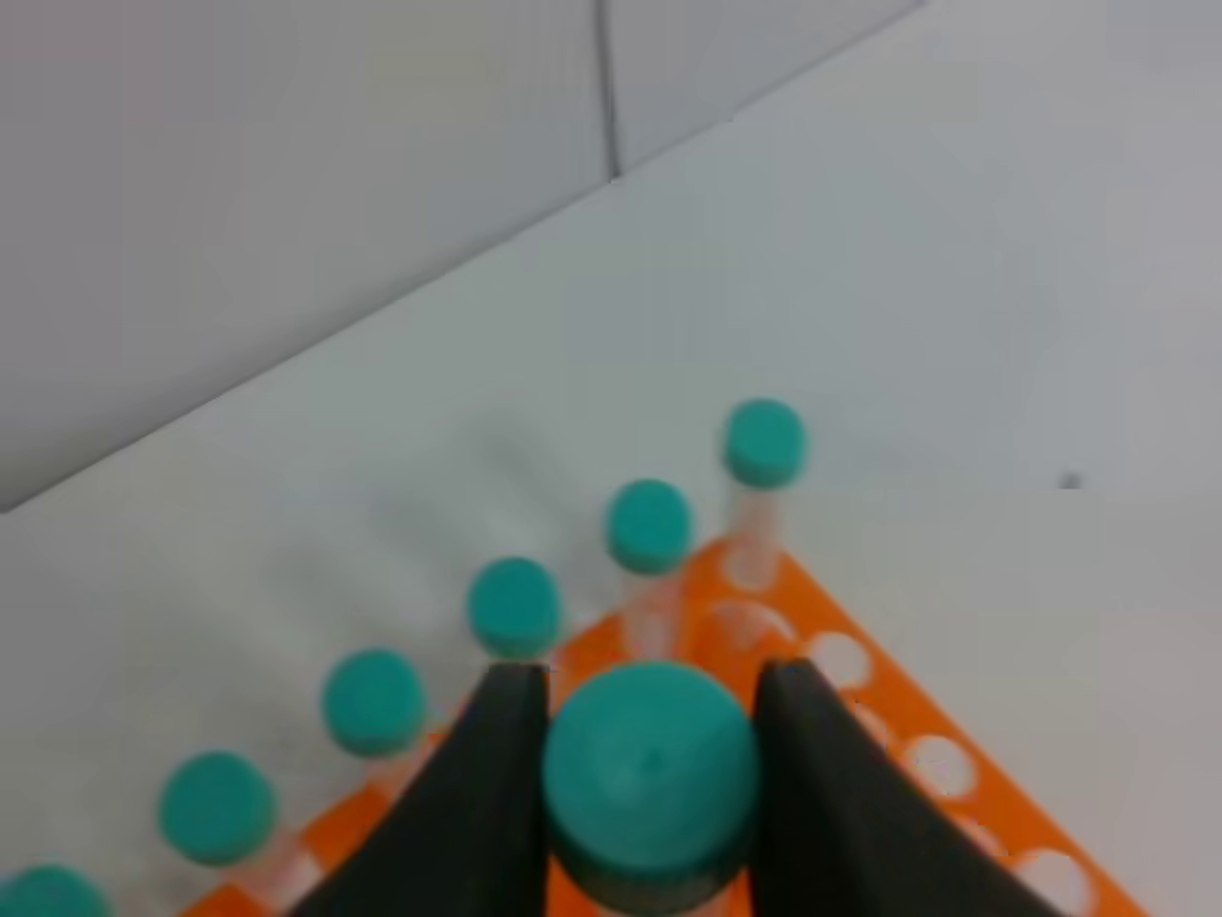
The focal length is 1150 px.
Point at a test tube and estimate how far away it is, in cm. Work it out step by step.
Pixel: (646, 767)
Endpoints: (543, 789), (758, 789)
Apparent size = 758 - 543 = 215 px
Actual size ~ 1.9 cm
Depth = focal length * actual size / apparent size = 1150 * 1.9 / 215 = 10.2 cm
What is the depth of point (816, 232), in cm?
47.4
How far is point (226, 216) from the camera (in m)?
0.389
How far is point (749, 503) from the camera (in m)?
0.283
